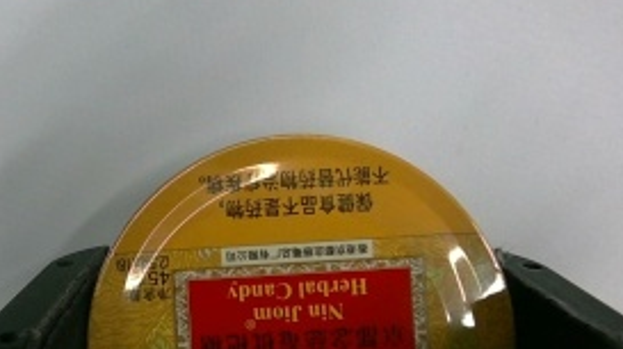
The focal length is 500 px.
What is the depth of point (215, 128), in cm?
10.6
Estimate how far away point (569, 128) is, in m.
0.106
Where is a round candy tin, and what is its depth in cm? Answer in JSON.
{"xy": [302, 347], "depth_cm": 8.3}
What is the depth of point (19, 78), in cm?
10.6
